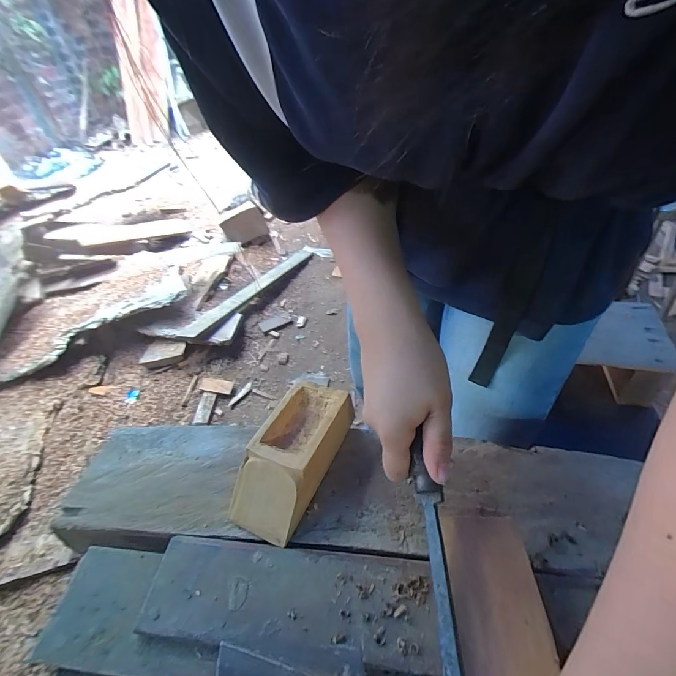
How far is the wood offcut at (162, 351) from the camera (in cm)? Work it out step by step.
Opposite edges: (142, 354), (184, 352)
Actual size ~ 16.0 cm
Size in the image = sqrt((184 - 142)**2 + (354 - 352)**2) = 42 px
Focal length ~ 360 px
Distance from the camera = focal length * actual size / size in the image = 360 * 16.0 / 42 = 137.1 cm
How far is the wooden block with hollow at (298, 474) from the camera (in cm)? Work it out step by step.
Opposite edges: (326, 386), (249, 532)
Actual size ~ 15.9 cm
Size in the image = sqrt((326 - 249)**2 + (532 - 386)**2) = 165 px
Distance from the camera = focal length * actual size / size in the image = 360 * 15.9 / 165 = 34.7 cm
